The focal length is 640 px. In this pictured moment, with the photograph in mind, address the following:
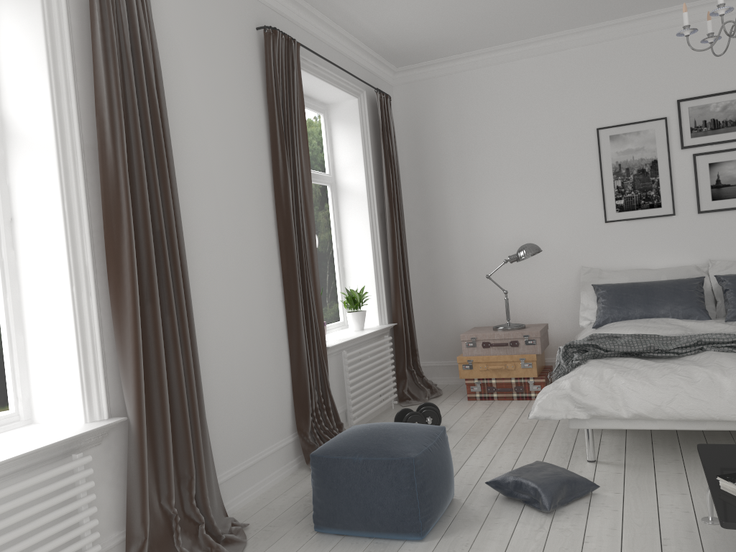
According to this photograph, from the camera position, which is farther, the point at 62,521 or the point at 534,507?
the point at 534,507

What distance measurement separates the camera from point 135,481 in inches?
99.5

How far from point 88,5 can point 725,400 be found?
11.2ft

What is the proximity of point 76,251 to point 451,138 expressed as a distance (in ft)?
13.5

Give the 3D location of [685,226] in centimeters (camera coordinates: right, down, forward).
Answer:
(260, -40, 523)

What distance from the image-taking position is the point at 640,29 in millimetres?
5267

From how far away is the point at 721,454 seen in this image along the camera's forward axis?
8.27 feet

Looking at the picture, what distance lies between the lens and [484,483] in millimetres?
3336

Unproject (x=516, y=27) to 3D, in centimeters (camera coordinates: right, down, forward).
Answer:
(122, -204, 524)

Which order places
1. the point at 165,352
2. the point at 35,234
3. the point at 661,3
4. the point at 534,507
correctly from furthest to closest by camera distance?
the point at 661,3 > the point at 534,507 > the point at 165,352 > the point at 35,234

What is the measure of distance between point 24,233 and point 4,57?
0.72 metres

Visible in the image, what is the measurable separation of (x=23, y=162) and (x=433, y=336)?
4.21 meters

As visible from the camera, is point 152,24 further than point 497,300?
No

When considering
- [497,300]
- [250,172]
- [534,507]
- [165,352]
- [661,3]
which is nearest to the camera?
[165,352]

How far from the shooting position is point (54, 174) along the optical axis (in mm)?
2505

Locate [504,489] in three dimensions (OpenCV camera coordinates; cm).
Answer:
(66, 103, 306)

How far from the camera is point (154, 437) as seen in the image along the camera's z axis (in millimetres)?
2653

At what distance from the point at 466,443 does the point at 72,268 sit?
103 inches

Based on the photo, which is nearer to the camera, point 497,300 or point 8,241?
point 8,241

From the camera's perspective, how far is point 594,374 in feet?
11.3

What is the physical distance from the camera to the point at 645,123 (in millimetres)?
5302

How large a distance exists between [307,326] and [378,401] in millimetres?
1148

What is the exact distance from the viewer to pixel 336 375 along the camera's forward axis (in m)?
4.51
